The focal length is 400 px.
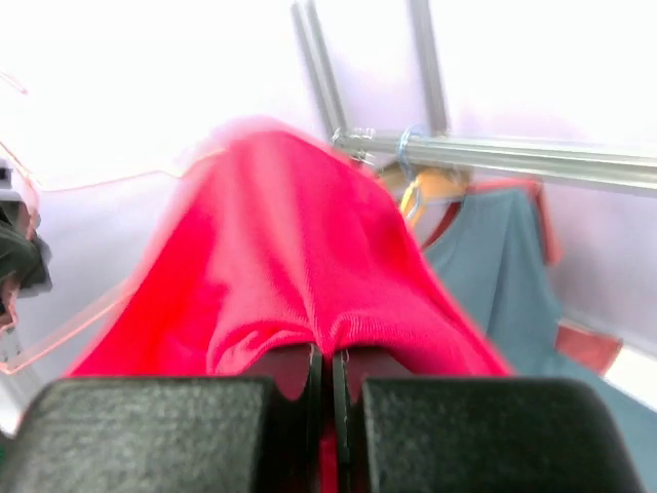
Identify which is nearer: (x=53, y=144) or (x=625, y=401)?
(x=53, y=144)

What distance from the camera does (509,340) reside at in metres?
0.765

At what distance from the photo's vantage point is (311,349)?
0.092m

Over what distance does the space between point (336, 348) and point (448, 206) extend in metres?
0.593

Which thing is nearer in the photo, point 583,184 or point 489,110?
point 583,184

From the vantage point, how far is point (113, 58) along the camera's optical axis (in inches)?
20.98

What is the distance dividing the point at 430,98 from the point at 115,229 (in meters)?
0.694

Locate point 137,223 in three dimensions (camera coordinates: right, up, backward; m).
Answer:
(-0.300, 0.042, -0.613)

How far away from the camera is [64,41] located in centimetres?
49.8

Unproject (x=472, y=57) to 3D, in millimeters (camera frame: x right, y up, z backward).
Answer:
(277, 384, -789)

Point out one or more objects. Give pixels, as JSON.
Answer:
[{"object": "cloth", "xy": [288, 236]}]

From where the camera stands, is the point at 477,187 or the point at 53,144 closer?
the point at 53,144

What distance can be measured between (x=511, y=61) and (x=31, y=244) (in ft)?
2.552

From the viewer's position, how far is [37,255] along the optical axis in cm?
36.2

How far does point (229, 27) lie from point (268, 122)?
155mm

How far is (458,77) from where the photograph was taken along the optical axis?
2.760 feet

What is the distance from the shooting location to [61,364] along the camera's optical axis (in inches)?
23.49

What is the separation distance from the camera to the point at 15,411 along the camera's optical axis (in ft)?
1.820
